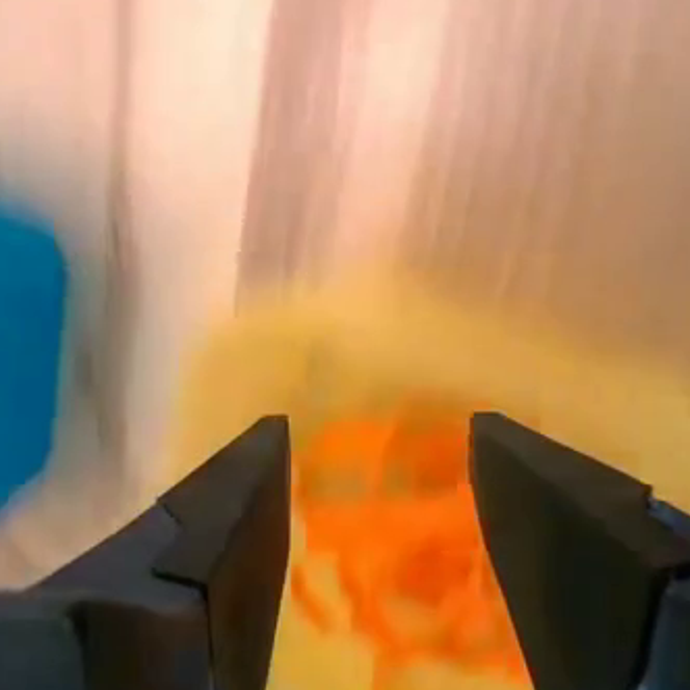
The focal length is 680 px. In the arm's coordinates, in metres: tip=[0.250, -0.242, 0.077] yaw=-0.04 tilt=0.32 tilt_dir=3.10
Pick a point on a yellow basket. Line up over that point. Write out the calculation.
Yellow basket: at (352, 350)
Spot straight below the gripper: (449, 298)
Offset right in the picture: about -0.028 m
Offset up in the picture: about -0.019 m
Picture right, in the arm's axes = (cos(yaw), sin(yaw)) = (cos(-0.04), sin(-0.04)) = (0.999, -0.040)
Picture up, in the arm's axes = (-sin(yaw), cos(yaw)) = (0.040, 0.999)
Move = offset right * picture right + offset up * picture up = -0.028 * (0.999, -0.040) + (-0.019) * (0.040, 0.999) = (-0.029, -0.018) m
New position = tip + move = (0.250, -0.242) + (-0.029, -0.018) = (0.221, -0.260) m
Distance to move = sqrt((-0.029)^2 + (-0.018)^2) = 0.034 m
Lined up before moving (within 0.02 m)? 0.034 >= 0.02, so no
